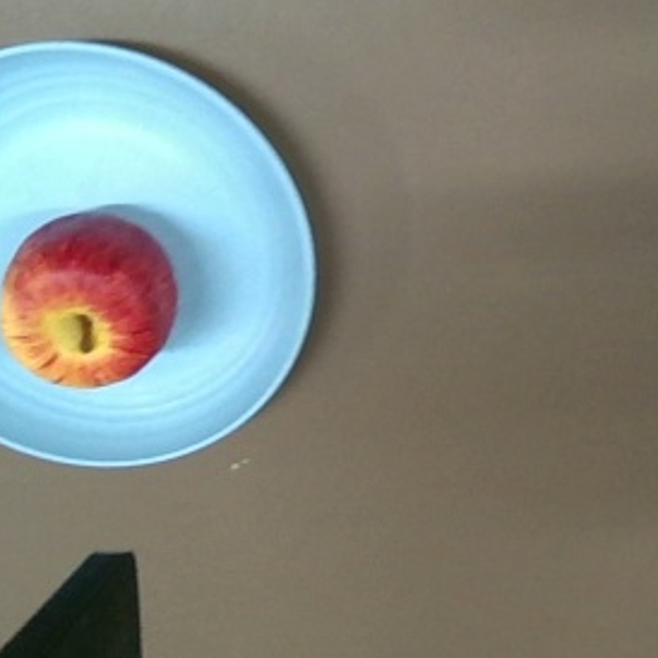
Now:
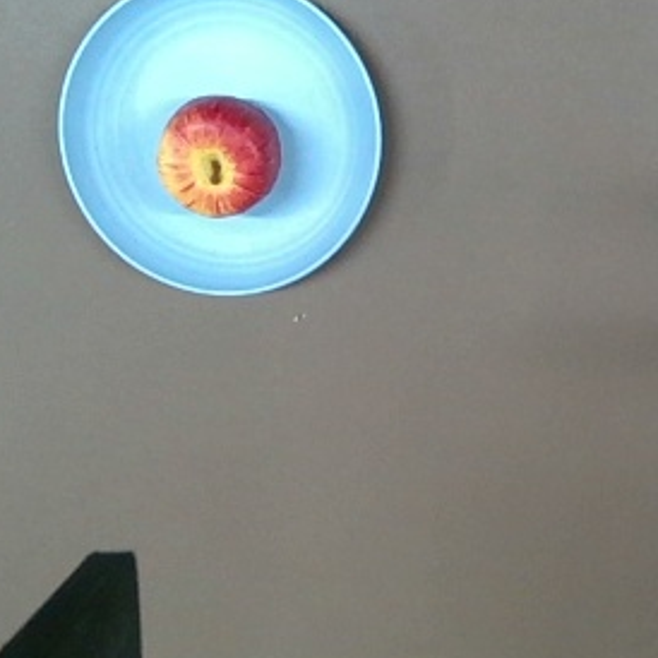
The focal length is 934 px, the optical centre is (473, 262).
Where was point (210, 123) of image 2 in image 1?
[62, 275]
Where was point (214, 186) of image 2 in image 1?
[86, 354]
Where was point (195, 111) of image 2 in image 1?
[39, 259]
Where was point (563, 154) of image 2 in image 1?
[560, 223]
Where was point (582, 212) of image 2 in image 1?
[592, 293]
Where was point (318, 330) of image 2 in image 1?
[266, 476]
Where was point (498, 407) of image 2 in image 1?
[508, 536]
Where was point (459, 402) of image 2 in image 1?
[459, 537]
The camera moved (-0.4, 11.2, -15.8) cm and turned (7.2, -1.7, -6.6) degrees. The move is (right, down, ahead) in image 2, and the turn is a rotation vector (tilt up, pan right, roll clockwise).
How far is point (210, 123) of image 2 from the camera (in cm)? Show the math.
In image 1: (62, 275)
Lens distortion: small
Without the rotation = (62, 275) rotated by (-7.2, 1.7, 6.6) degrees = (87, 346)
Disparity in y = 346 - 123 = 223 px
Pixels from centre = 346 - 262 = 84 px
Depth = (focal length · move down - pixels from centre · move ahead) / disparity = (934 · 11.2 - 84 · (-15.8)) / 223 = (10460.8 - (-1327.2)) / 223 = 11788 / 223 = 52.9 cm
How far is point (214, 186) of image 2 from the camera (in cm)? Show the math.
In image 1: (86, 354)
Lens distortion: small
Without the rotation = (86, 354) rotated by (-7.2, 1.7, 6.6) degrees = (97, 428)
Disparity in y = 428 - 186 = 242 px
Pixels from centre = 428 - 262 = 166 px
Depth = (focal length · move down - pixels from centre · move ahead) / disparity = (934 · 11.2 - 166 · (-15.8)) / 242 = (10460.8 - (-2622.8)) / 242 = 13083.6 / 242 = 54.1 cm
